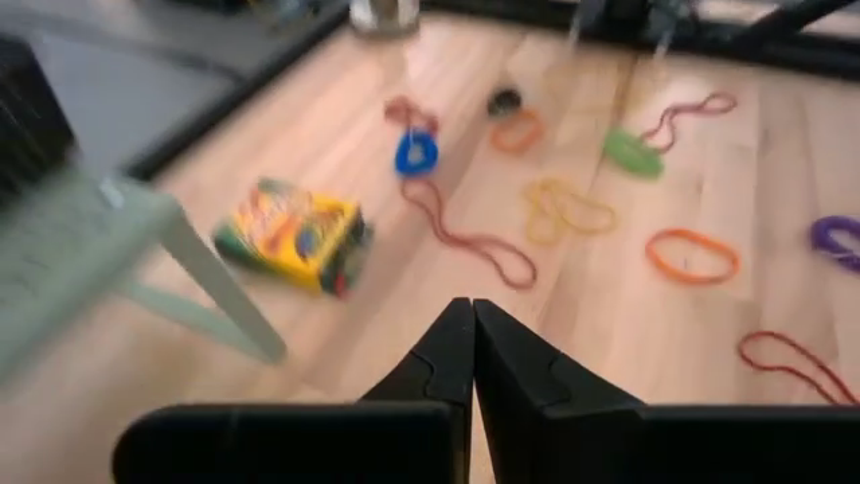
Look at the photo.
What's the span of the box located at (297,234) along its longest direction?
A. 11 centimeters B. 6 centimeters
A
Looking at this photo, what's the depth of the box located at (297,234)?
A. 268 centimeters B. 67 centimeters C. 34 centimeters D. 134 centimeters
C
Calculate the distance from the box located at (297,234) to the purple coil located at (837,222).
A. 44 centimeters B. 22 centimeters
A
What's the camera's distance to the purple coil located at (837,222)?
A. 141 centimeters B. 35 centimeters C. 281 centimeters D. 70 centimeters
B
